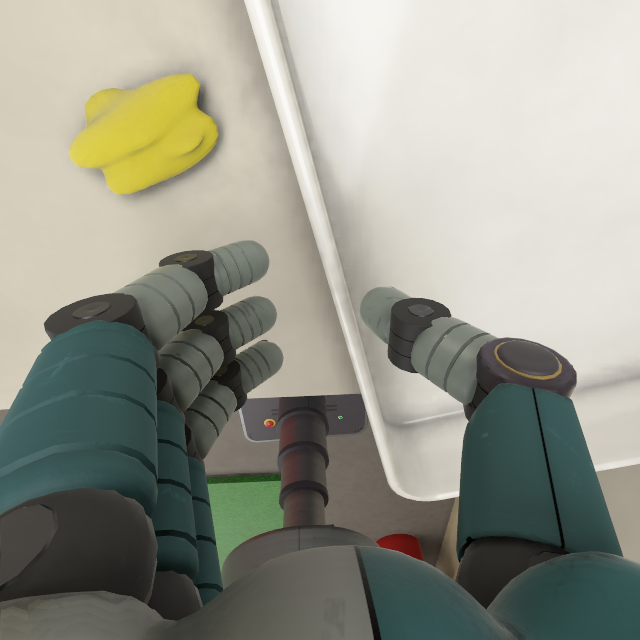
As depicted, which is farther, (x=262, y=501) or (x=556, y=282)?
(x=262, y=501)

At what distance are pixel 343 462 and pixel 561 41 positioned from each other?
1955 mm

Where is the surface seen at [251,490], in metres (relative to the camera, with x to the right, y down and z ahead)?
(-0.424, 1.056, 1.894)

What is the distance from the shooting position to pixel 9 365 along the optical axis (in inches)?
16.39

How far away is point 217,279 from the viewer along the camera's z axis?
0.156 metres

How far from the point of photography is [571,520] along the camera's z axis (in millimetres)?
73

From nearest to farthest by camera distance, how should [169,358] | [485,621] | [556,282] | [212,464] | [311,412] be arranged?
[485,621] < [169,358] < [556,282] < [311,412] < [212,464]

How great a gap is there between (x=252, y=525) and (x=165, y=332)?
2437 millimetres

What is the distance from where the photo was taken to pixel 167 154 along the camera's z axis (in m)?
0.281

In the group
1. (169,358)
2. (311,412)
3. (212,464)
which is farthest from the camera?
(212,464)

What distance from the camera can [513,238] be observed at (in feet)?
1.074

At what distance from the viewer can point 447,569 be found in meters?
2.265

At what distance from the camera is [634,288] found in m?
0.358

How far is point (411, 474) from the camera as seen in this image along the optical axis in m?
0.385

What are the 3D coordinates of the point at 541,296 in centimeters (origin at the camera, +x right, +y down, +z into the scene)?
(26.2, -2.8, 36.1)

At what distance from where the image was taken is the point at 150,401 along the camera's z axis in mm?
85

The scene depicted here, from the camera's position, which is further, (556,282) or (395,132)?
(556,282)

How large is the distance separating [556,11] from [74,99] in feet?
1.353

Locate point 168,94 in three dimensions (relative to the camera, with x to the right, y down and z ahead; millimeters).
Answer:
(-129, -192, 261)

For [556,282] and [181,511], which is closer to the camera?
[181,511]

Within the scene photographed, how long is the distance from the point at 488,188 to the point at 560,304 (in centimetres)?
17.7

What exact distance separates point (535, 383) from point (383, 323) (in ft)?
0.259
